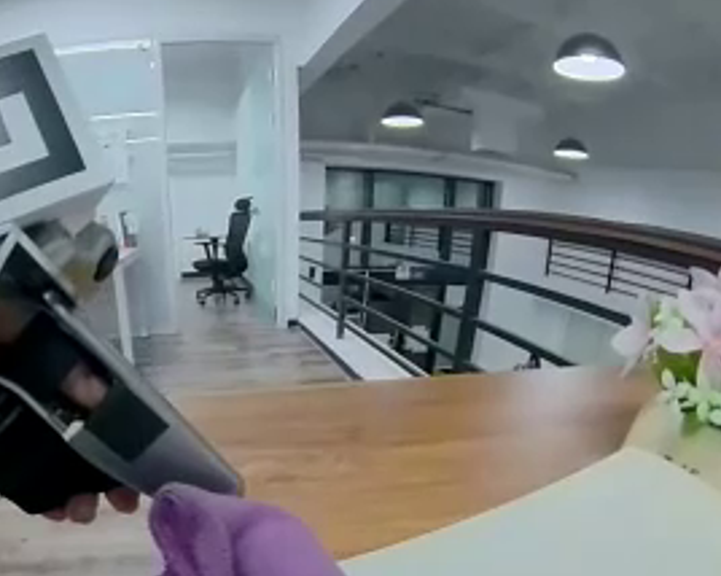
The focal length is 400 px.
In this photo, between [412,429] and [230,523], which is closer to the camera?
[230,523]

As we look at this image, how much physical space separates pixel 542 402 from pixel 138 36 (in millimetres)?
3561

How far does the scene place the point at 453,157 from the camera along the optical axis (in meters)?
6.136

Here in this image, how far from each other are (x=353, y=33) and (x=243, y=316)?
2580mm

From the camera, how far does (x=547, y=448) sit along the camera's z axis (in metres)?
0.393

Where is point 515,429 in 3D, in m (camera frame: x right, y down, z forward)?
(0.166, 0.137, 0.424)

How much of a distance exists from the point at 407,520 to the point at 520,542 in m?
0.108

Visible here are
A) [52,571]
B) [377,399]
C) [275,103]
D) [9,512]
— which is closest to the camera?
[377,399]

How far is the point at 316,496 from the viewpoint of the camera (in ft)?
0.909

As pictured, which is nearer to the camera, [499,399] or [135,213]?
[499,399]

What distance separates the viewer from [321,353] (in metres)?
3.051

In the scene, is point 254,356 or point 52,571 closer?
point 52,571

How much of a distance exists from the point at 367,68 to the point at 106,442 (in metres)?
5.774

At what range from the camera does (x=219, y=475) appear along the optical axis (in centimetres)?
13.1

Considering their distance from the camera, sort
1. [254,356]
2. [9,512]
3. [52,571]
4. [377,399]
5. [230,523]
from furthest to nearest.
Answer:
1. [254,356]
2. [9,512]
3. [52,571]
4. [377,399]
5. [230,523]

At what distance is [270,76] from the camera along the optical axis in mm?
3409

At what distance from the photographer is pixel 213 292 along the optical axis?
4.461 m

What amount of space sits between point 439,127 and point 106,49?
13.651ft

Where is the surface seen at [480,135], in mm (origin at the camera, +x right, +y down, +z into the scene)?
(1651, -2033, 5842)

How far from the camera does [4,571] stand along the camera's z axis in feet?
2.207

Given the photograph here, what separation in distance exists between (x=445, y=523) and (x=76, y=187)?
0.295 meters

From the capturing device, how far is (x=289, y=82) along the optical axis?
3.328 metres

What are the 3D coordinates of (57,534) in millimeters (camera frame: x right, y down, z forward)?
(-933, 778, 889)
